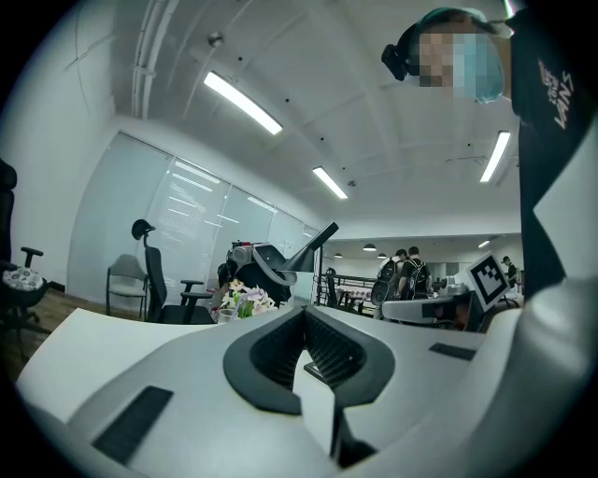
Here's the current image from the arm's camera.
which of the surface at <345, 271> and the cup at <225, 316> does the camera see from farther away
the surface at <345, 271>
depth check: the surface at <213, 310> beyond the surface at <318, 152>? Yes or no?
no
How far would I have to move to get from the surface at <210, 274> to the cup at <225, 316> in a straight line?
2.12 metres
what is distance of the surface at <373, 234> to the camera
3.66 metres
